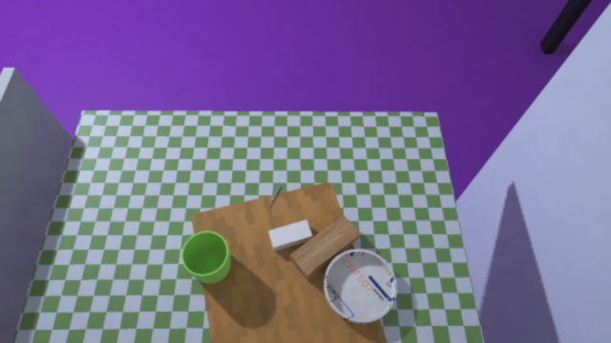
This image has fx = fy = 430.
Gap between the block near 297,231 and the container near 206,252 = 7 centimetres
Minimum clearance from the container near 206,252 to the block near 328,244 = 10 centimetres
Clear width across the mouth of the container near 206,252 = 7 centimetres
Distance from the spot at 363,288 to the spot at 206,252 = 28 centimetres
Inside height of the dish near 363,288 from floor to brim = 2 centimetres
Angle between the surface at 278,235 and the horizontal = 0 degrees
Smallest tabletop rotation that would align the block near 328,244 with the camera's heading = 49 degrees
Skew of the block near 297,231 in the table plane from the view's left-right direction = 18 degrees
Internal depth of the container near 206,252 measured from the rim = 6 centimetres
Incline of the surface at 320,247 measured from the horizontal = 0 degrees
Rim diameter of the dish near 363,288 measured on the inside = 11 centimetres
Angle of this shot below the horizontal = 61 degrees
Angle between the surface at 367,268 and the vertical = 90 degrees
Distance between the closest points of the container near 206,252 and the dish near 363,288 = 16 centimetres
